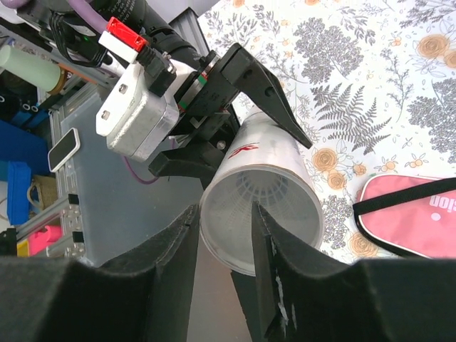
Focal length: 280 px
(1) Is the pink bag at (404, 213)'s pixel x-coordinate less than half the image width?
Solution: No.
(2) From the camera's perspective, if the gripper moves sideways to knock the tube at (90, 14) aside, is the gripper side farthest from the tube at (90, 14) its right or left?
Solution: Right.
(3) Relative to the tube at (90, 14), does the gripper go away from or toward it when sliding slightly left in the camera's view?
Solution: Toward.
